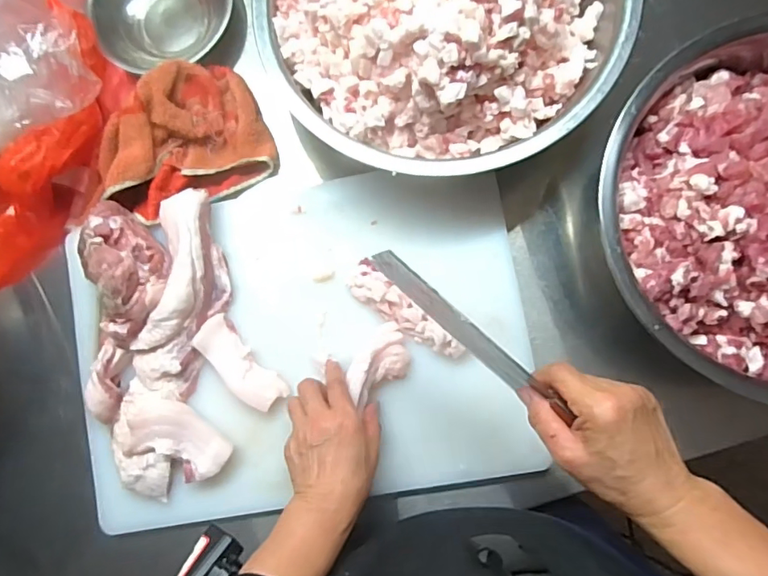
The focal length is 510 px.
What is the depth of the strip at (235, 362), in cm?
53.5
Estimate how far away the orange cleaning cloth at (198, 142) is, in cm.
54.5
